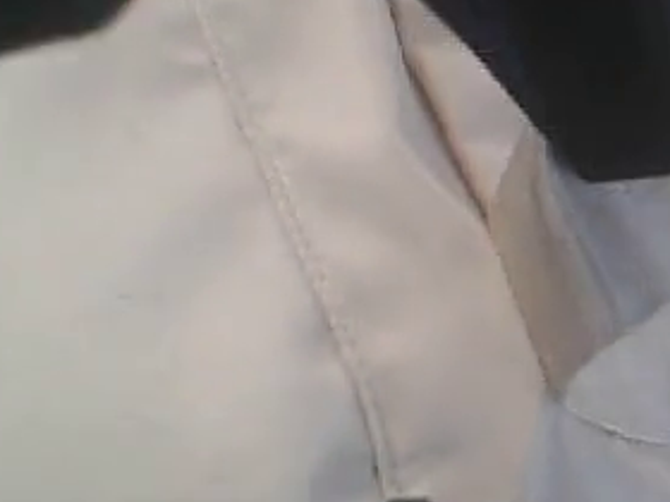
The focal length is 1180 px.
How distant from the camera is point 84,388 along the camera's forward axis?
0.656 feet

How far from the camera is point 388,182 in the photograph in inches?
8.60

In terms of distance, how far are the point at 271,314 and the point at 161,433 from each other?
0.027 metres

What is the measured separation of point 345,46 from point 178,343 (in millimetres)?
70

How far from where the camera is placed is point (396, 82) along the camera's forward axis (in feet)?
0.762

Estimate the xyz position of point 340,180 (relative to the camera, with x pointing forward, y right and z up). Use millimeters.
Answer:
(218, 1, 13)

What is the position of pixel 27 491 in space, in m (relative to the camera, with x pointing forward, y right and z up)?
(0.188, -0.047, -0.037)

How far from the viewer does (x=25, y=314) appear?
0.214 meters

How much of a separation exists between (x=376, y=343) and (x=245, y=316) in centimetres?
2.3

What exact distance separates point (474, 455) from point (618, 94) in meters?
0.069

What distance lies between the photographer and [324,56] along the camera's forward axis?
0.232 meters

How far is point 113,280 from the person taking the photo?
0.213 m

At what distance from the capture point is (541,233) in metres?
0.183

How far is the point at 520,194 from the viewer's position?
188 mm

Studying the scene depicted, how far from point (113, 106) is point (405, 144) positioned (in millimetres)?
57

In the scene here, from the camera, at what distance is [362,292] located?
0.674ft

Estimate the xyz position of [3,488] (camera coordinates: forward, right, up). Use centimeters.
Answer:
(19.0, -5.1, -3.7)

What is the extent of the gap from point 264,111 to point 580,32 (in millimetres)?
91

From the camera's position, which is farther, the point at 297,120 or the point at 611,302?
the point at 297,120
